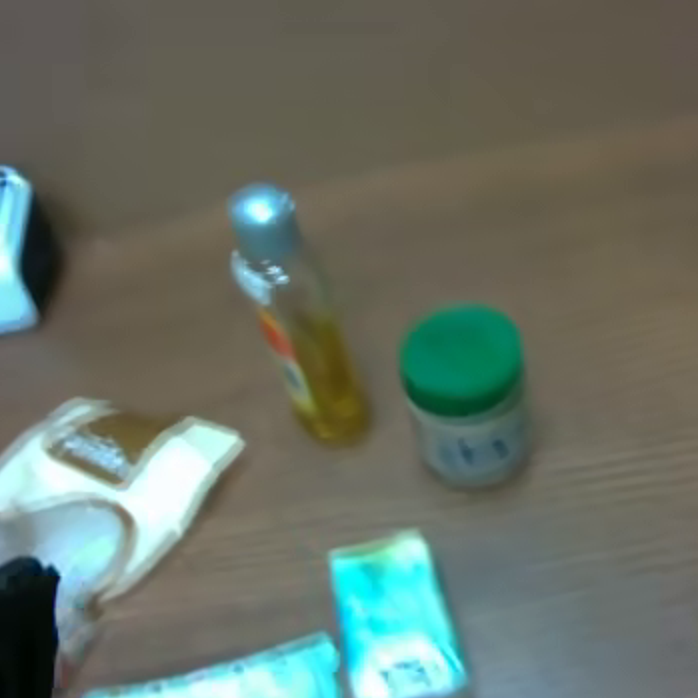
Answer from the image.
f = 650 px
Q1. If the hand keeps moving straight where it points, how far until the fingertips are level with the bottle at (277, 271)?
A: 5.6 centimeters
B: 2.7 centimeters
C: 24.4 centimeters
D: 11.7 centimeters
A1. C: 24.4 centimeters

Q2. How far should the end effector advance along its axis to be level with the green-lidded jar at (459, 351)?
A: 23.9 centimeters
B: 12.5 centimeters
A2. A: 23.9 centimeters

Q3. Looking at the image, how far left or right of the fingertips is the bottle at (277, 271)?
A: left: 6.3 centimeters
B: right: 6.3 centimeters
A3. A: left: 6.3 centimeters

Q4. Is the gripper pointing at the green-lidded jar at (459, 351) tightly enough, meaning within 3.1 centimeters?
A: Yes
B: No
A4. B: No

